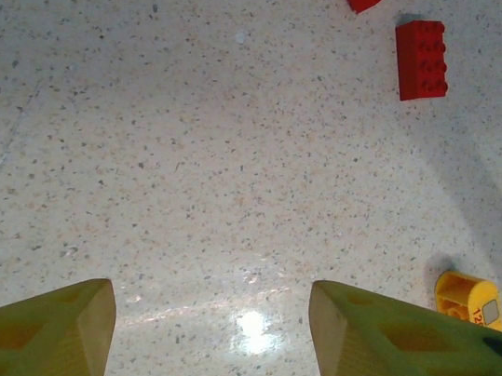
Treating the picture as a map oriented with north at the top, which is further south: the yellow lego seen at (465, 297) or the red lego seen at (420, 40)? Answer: the yellow lego
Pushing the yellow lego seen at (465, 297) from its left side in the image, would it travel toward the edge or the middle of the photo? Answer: the edge
